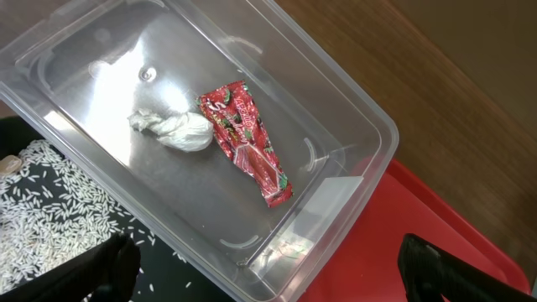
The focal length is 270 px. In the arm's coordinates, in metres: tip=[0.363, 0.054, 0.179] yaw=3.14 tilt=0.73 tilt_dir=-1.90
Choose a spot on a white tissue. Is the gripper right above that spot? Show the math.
White tissue: pixel (183, 130)
Going straight down, the gripper lands at: (216, 227)
Gap right in the image ≈ -0.037 m
Gap up in the image ≈ 0.086 m
Image right, in the arm's axes = (cos(yaw), sin(yaw)) = (cos(3.14), sin(3.14)) = (-1.000, 0.002)
Image up, in the arm's axes = (-sin(yaw), cos(yaw)) = (-0.002, -1.000)
Move = gap right · image right + gap up · image up = -0.037 · (-1.000, 0.002) + 0.086 · (-0.002, -1.000) = (0.037, -0.086) m
Goal = tip + move = (0.363, 0.054) + (0.037, -0.086) = (0.400, -0.032) m
Length of the move = √(0.037² + (-0.086)²) = 0.094 m
Lined up (within 0.02 m)? 0.094 ≥ 0.02, so no
